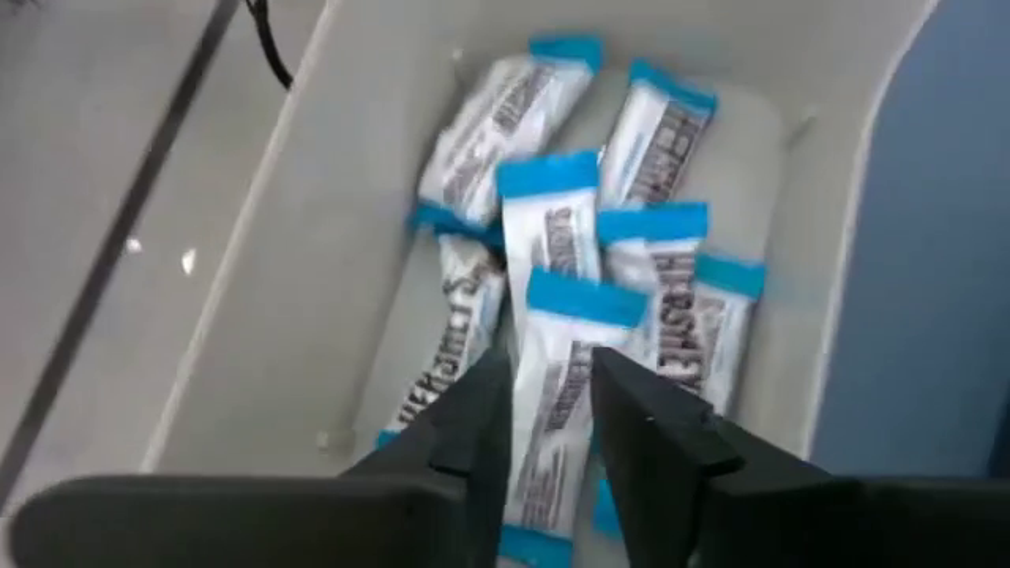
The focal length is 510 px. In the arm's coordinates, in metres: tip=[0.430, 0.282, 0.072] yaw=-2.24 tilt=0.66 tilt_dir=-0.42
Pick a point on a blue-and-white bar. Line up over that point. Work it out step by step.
Blue-and-white bar: pixel (551, 393)
Where the gripper would land: (567, 390)
Gap right in the image ≈ -0.004 m
Gap up in the image ≈ -0.001 m
Image right, in the arm's axes = (cos(yaw), sin(yaw)) = (cos(-2.24), sin(-2.24)) = (-0.620, -0.784)
Image up, in the arm's axes = (-sin(yaw), cos(yaw)) = (0.784, -0.620)
Move = gap right * image right + gap up * image up = -0.004 * (-0.620, -0.784) + (-0.001) * (0.784, -0.620) = (0.002, 0.004) m
Target = tip + move = (0.430, 0.282) + (0.002, 0.004) = (0.432, 0.286) m
Length of the move = sqrt(0.002^2 + 0.004^2) = 0.004 m
Lined up to begin with (within 0.02 m)? 0.004 < 0.02, so yes
